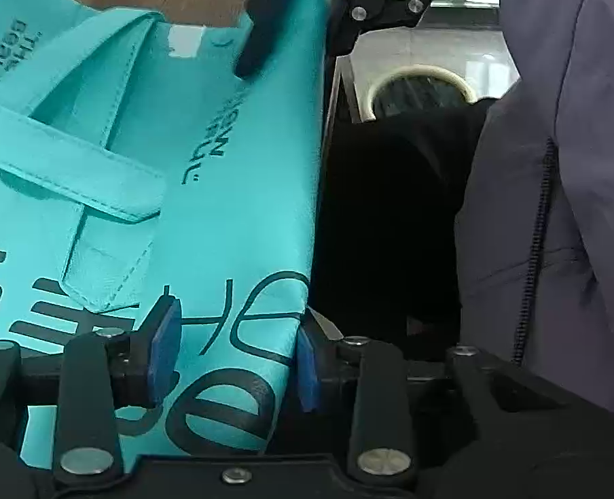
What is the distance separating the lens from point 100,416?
0.071 meters

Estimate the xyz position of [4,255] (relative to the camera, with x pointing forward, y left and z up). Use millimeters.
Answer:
(171, 116, -5)

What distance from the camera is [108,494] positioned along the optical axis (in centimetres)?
5.5

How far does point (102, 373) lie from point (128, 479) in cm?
3.0

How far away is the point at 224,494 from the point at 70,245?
0.470 ft

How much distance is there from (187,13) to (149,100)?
86mm

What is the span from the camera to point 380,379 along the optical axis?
0.290 ft

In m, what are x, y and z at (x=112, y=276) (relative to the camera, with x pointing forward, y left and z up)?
(0.171, 0.069, -0.010)

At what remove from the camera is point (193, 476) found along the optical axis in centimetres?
6.1

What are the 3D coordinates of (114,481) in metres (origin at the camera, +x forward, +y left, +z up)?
(0.057, 0.024, -0.031)

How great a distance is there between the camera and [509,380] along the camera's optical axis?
85 millimetres

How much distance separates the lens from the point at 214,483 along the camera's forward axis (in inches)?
2.35

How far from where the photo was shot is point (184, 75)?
0.214 metres

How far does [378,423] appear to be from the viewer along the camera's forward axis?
0.244 feet

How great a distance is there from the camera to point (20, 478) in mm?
53
